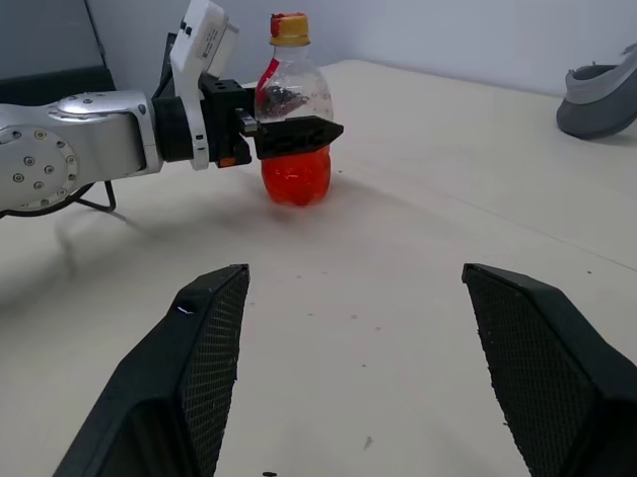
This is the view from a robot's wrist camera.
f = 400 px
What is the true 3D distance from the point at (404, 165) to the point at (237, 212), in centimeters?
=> roughly 19.6 cm
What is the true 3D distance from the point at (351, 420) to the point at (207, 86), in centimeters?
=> roughly 24.8 cm
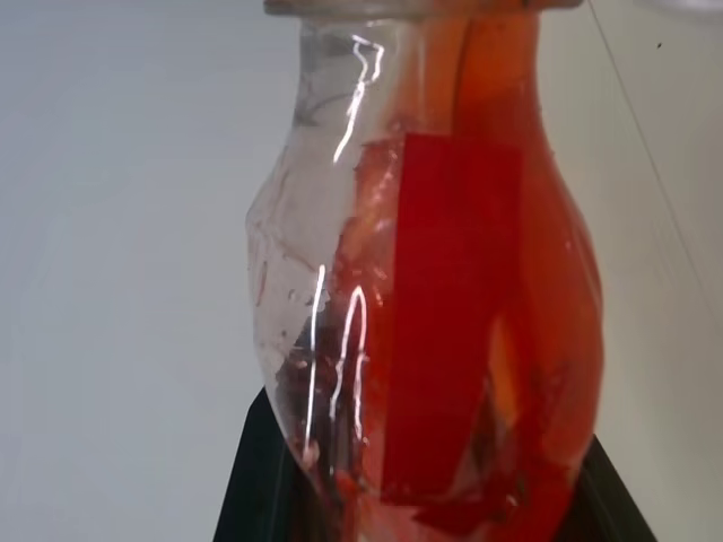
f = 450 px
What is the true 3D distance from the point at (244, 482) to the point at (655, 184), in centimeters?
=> roughly 28.4 cm
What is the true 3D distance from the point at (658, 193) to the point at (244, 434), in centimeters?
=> roughly 27.9 cm
